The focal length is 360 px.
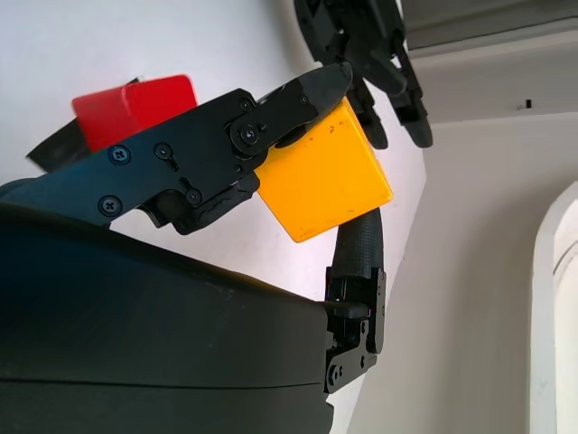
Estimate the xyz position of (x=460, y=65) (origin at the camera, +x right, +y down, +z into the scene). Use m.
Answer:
(1.031, -0.963, 2.224)

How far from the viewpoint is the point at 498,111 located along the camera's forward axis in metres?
1.718

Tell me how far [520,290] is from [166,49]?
2.722 ft

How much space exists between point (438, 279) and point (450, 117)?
1.220 meters

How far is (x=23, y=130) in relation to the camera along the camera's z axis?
176 mm

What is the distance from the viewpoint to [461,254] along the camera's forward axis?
0.874 meters

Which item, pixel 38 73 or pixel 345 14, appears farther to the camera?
pixel 345 14

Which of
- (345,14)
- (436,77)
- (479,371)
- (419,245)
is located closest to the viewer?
(345,14)

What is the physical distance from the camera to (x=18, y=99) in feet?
0.570

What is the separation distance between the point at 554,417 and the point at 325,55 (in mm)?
579

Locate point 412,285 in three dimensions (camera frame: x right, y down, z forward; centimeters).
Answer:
(27.2, 15.8, 83.7)

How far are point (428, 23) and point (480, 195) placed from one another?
6.305 ft

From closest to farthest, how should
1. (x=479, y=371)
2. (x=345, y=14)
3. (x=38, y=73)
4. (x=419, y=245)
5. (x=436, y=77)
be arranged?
1. (x=38, y=73)
2. (x=345, y=14)
3. (x=479, y=371)
4. (x=419, y=245)
5. (x=436, y=77)

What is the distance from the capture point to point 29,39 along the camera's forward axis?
0.176 metres

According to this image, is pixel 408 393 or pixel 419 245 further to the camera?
pixel 419 245

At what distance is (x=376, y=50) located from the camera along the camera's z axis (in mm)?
271

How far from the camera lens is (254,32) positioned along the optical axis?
313 millimetres

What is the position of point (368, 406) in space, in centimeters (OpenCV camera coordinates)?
(13.7, 35.8, 67.2)

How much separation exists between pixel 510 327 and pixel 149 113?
2.609 feet

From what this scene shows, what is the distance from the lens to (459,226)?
3.089 feet

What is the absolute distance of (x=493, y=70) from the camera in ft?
6.803

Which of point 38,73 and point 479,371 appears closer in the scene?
point 38,73

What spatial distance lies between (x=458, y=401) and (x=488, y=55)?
2207 millimetres
